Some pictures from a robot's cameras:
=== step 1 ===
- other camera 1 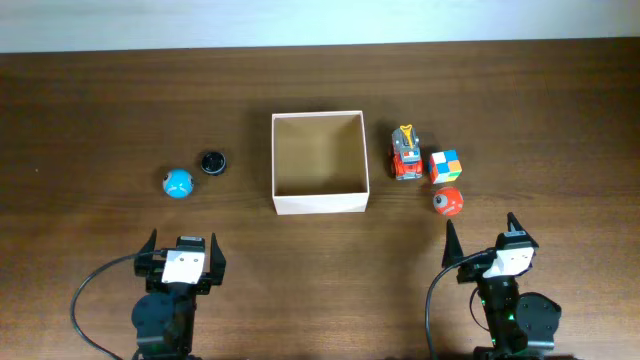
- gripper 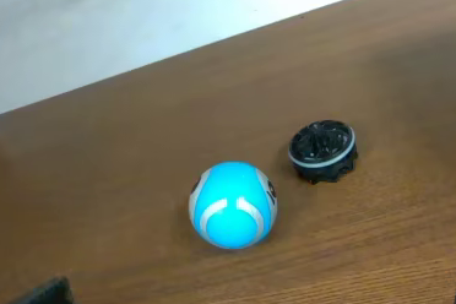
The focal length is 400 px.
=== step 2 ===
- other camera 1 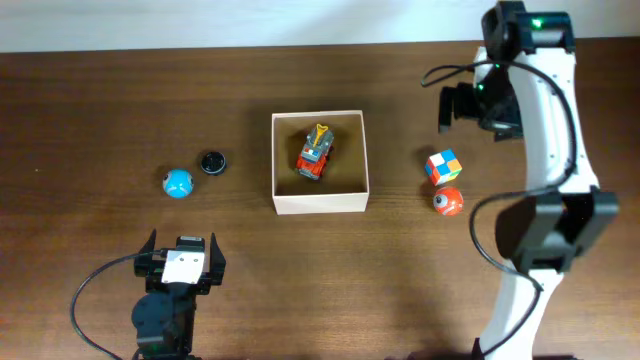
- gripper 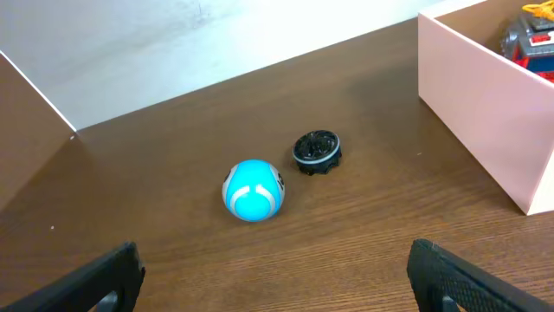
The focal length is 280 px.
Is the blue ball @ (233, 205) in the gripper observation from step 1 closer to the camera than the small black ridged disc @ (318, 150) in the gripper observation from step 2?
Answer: Yes
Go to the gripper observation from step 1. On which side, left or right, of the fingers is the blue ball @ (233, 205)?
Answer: Left
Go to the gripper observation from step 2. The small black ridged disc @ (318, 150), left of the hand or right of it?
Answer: Right
